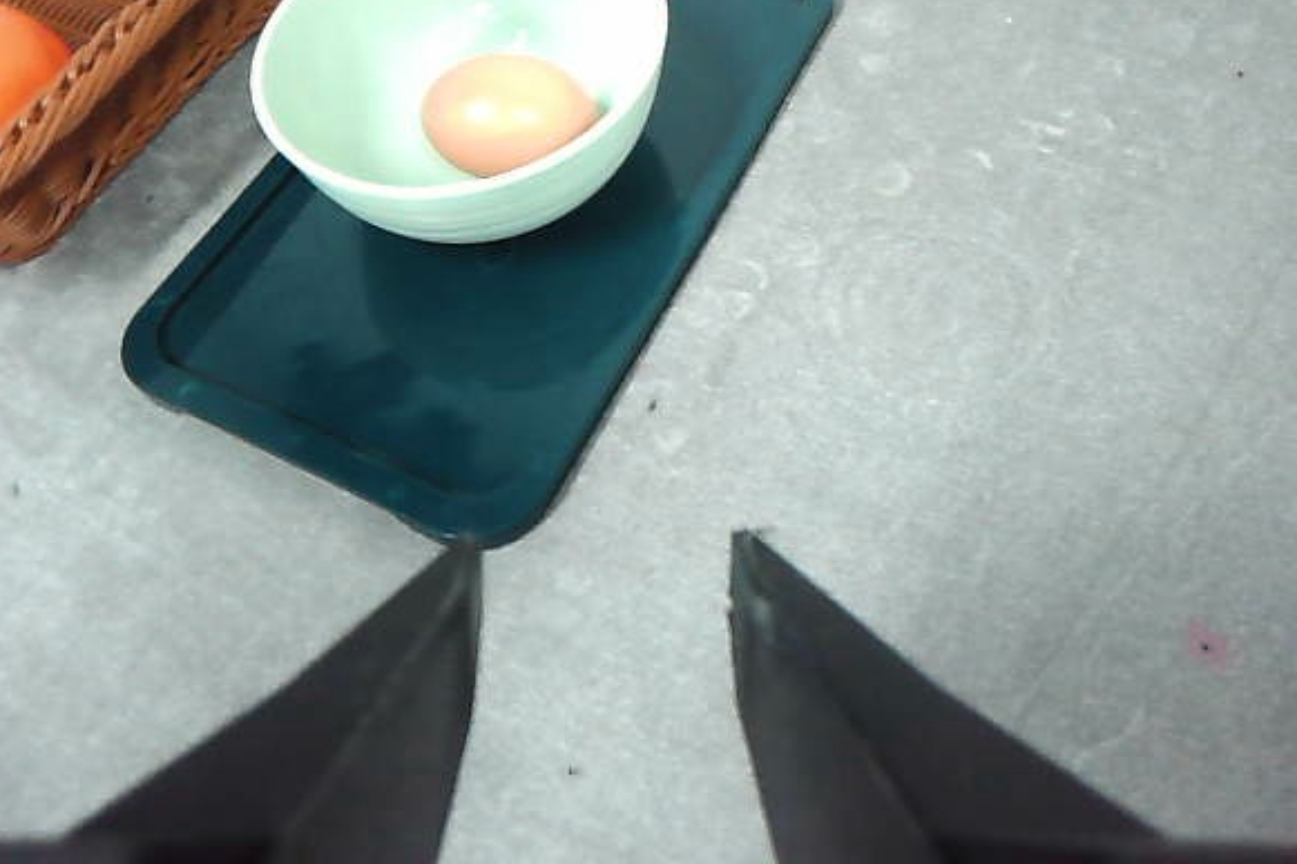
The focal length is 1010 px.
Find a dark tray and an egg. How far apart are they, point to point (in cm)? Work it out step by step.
Dark tray: pixel (436, 378), depth ≈ 32.1 cm
Egg: pixel (501, 110), depth ≈ 33.2 cm
Difference in the image plane ≈ 9.0 cm
Depth difference = 33.2 - 32.1 = 1.1 cm
Straight-line distance = √(difference in the image plane² + depth difference²) = √(9.0² + 1.1²) = 9.1 cm
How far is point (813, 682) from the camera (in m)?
0.088
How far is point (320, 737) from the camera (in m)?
0.079
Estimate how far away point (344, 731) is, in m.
0.080
